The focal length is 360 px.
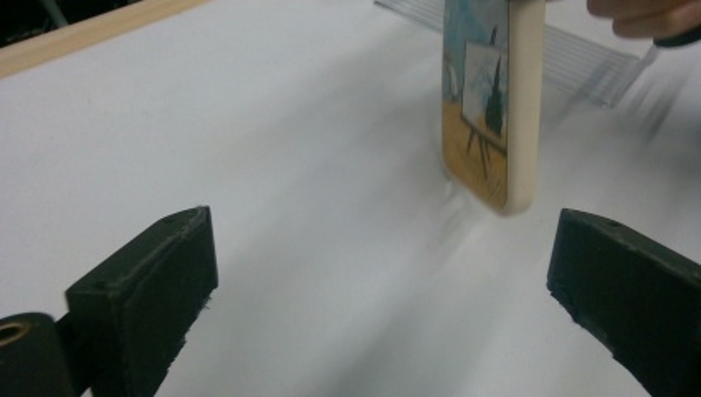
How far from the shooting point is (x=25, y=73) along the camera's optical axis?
0.928ft

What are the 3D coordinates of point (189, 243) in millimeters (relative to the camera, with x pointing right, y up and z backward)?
(-35, -10, -78)

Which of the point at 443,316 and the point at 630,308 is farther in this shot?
the point at 443,316

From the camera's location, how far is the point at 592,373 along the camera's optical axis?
0.17 m

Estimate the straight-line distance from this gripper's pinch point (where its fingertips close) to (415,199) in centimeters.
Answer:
11.4

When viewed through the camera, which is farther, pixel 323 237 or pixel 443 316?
pixel 323 237

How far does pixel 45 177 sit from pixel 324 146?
17.5cm

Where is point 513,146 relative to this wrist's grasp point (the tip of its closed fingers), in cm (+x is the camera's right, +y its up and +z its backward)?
(5.3, 2.8, -2.5)

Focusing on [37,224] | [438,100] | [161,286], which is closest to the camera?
[161,286]

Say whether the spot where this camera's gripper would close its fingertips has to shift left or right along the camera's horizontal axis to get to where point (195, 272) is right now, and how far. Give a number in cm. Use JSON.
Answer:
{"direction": "left", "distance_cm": 4.5}

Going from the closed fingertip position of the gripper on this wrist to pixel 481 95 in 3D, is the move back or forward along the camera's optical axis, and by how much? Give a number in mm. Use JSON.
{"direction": "forward", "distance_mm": 37}

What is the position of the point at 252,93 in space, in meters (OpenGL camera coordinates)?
(-0.077, 0.082, -0.279)

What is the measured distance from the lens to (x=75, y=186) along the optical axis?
0.717 ft

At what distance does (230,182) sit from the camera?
0.737 ft

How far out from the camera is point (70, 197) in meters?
0.21

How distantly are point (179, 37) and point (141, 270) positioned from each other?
0.33m

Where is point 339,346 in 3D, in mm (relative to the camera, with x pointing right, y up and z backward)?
(-5, -70, -169)

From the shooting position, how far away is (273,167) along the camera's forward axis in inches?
9.20

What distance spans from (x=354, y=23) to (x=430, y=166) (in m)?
0.19

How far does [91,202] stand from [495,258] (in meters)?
0.24

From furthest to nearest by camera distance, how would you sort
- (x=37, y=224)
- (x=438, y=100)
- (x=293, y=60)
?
(x=293, y=60) → (x=438, y=100) → (x=37, y=224)

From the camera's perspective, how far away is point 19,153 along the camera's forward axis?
0.762ft

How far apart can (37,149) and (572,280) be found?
0.999ft

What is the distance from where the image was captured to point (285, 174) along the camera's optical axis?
231 mm

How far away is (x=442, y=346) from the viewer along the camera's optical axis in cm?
17.1

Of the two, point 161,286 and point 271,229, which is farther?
point 271,229

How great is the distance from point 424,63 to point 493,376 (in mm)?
250
